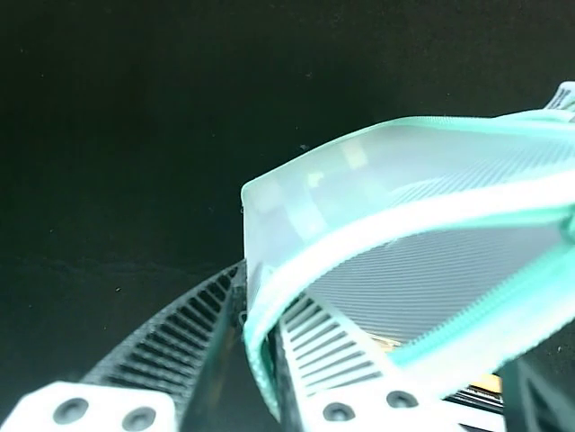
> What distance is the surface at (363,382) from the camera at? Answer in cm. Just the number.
8.0
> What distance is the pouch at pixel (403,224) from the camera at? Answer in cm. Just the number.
9.7
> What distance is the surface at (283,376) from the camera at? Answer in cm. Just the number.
9.1
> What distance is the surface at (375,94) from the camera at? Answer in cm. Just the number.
29.5
